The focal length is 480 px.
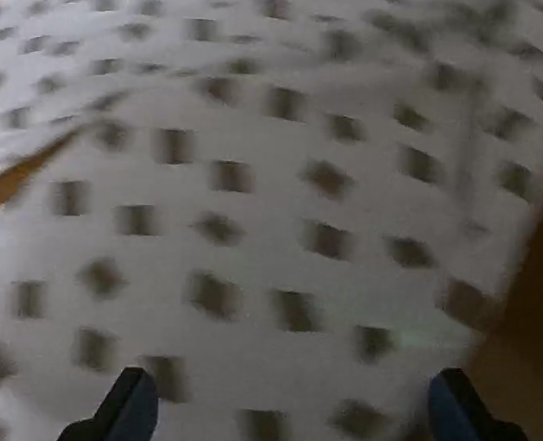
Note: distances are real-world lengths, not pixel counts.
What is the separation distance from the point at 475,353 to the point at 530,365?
0.019 m

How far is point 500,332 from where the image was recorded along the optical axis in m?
0.133

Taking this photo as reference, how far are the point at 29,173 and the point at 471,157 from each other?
16.9 cm

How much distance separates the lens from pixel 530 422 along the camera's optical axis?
0.391 ft

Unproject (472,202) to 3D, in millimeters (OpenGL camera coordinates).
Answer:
(69, 7, -156)

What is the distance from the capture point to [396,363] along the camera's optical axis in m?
0.131

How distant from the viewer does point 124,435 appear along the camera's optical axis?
0.092 meters

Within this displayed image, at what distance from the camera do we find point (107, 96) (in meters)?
0.190

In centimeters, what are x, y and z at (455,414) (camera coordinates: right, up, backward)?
(4.0, -4.2, -9.4)

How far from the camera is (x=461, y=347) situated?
0.132 metres

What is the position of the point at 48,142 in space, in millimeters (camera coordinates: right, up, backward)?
(-91, 32, -181)

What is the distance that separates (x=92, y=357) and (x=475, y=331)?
11.6 centimetres

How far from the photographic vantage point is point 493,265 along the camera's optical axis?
0.144 m

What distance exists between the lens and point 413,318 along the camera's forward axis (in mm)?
138

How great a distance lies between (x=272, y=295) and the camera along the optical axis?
0.143m
